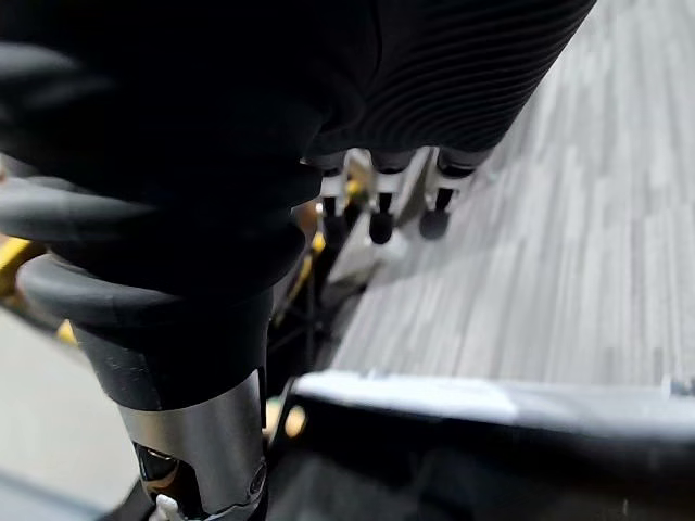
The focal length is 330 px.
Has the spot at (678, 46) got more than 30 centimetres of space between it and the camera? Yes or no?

yes

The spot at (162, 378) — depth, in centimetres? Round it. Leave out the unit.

7

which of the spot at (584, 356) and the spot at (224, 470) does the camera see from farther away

spot at (584, 356)

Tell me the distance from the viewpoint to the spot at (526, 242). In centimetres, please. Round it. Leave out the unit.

90

